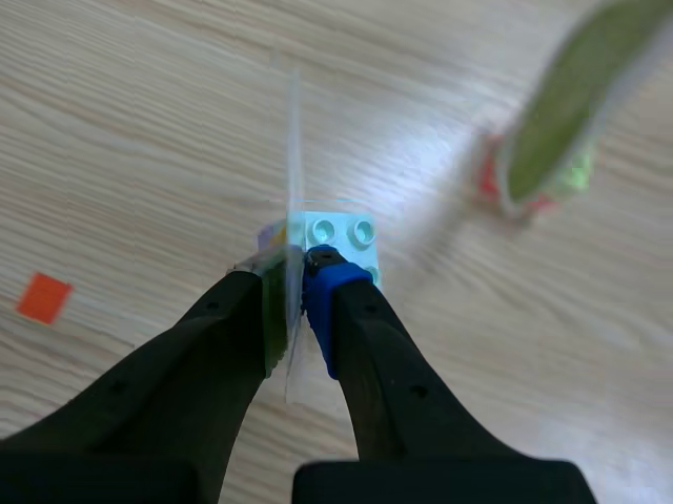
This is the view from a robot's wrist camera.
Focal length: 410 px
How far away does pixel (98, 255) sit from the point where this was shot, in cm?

19.8 centimeters

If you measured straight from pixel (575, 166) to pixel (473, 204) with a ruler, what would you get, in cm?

5.2 centimeters

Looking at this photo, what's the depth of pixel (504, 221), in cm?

21.7 centimeters

